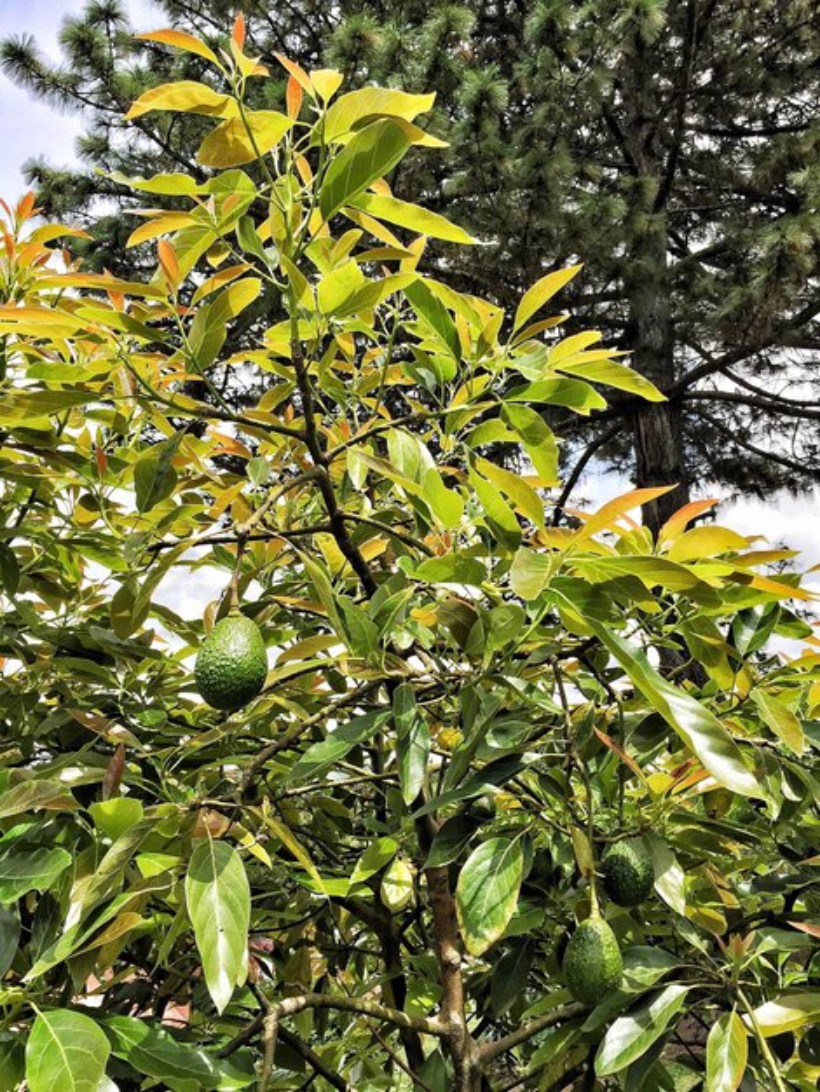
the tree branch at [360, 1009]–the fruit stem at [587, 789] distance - 1.3 feet
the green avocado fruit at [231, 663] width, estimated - 0.2 feet
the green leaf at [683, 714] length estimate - 0.8 feet
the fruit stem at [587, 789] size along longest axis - 0.9 feet
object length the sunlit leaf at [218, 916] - 0.5 feet
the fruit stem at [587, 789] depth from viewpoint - 5.2 feet
